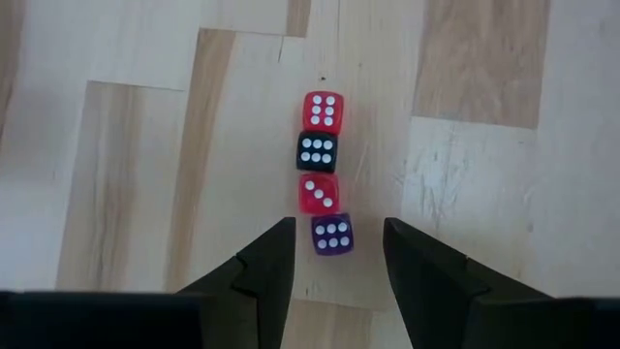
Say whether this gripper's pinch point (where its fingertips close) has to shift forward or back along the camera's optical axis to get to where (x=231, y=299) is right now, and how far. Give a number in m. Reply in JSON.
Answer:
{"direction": "back", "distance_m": 0.059}

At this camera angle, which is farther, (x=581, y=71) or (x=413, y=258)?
(x=581, y=71)

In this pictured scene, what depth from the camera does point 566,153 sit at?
0.377 feet

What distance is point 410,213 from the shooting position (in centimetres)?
11.8

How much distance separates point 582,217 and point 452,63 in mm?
73

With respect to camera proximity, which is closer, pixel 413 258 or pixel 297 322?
pixel 413 258

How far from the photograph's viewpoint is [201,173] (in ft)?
0.406

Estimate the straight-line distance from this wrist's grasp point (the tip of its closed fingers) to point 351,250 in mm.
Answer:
14

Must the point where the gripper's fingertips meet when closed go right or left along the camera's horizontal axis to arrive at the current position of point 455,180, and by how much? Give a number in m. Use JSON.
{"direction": "right", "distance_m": 0.042}

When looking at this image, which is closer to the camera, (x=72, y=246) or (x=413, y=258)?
(x=413, y=258)

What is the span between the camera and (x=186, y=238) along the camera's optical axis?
0.123m

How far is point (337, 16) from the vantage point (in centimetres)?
12.3

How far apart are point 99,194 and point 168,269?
41mm

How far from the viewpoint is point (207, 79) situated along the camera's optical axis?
0.126 metres

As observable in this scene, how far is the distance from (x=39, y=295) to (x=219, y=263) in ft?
0.291

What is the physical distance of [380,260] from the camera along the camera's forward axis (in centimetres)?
11.8

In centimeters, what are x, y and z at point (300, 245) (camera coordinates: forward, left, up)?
(12.0, 0.5, -2.6)

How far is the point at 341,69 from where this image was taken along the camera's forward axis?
12.2cm

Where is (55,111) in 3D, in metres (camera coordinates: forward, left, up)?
(0.129, 0.106, 0.027)

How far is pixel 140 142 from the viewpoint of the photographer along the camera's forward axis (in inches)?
4.96

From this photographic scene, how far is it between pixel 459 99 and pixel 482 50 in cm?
2.1

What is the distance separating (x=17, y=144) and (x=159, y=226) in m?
0.069

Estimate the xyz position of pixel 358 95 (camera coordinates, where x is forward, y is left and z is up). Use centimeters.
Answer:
(12.1, -1.8, 3.1)

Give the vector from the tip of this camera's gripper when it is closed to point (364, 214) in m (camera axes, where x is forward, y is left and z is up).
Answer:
(0.010, -0.009, 0.004)

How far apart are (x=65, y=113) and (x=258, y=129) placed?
3.18 inches
